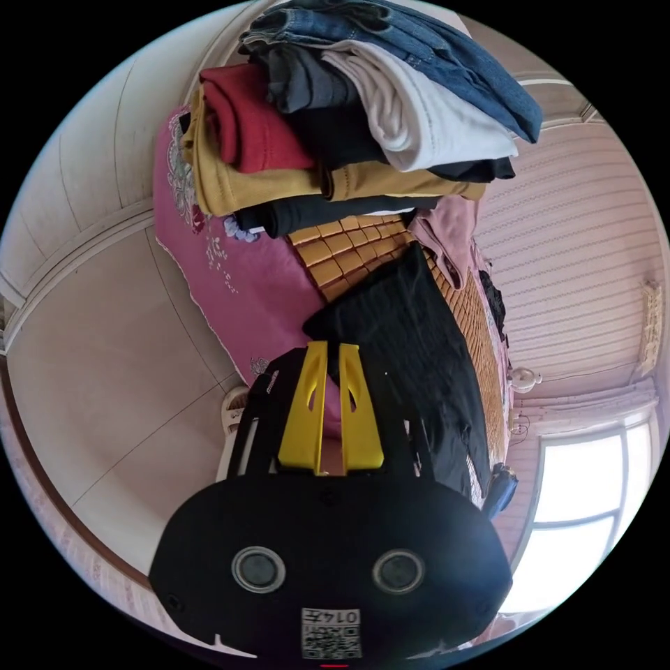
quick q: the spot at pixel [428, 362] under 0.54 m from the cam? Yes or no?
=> yes
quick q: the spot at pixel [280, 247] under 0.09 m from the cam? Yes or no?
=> no
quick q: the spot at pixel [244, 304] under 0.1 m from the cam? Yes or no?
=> no
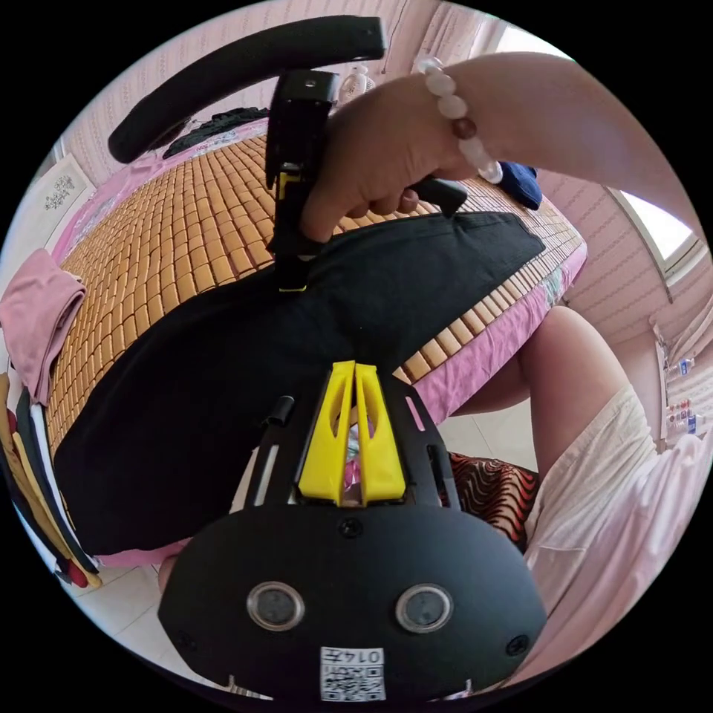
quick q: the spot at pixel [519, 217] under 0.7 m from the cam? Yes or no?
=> yes
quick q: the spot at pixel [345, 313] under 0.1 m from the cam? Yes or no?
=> no
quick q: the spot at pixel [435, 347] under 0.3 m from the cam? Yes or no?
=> yes
